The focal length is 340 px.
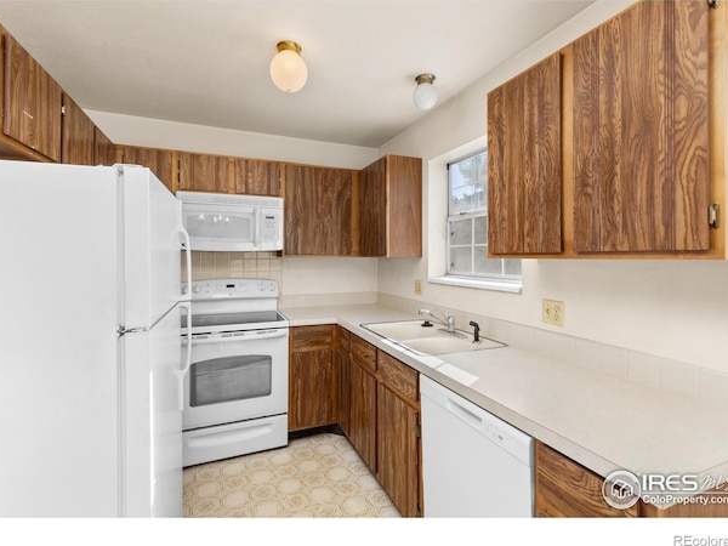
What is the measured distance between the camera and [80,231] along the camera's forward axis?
1.03m

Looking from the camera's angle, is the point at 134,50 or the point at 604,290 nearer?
the point at 604,290

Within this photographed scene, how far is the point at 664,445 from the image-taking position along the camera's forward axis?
2.75ft

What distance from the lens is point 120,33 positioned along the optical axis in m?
1.66

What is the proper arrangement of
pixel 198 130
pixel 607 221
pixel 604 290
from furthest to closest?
pixel 198 130 → pixel 604 290 → pixel 607 221

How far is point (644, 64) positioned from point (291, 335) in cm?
231

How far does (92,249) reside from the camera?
1038 millimetres

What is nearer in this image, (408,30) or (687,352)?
(687,352)

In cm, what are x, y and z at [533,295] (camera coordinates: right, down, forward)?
(86, 11, 171)

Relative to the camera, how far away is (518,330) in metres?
1.77

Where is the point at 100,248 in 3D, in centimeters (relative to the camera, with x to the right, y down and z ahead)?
(-82, -8, 104)

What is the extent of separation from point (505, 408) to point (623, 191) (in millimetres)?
759

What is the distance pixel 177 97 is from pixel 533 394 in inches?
108

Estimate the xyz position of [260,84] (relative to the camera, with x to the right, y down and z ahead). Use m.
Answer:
(-0.66, -1.21, 2.14)

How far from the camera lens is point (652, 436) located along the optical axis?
89cm

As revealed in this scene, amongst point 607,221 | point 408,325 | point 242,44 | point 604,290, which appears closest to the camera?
point 607,221

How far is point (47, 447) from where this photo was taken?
40.7 inches

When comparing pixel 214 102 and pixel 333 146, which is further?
pixel 333 146

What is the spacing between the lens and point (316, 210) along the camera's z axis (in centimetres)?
289

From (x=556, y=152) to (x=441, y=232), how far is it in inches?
54.0

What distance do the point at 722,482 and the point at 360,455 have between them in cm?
186

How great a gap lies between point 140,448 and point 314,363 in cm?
152

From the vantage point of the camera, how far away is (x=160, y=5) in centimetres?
148
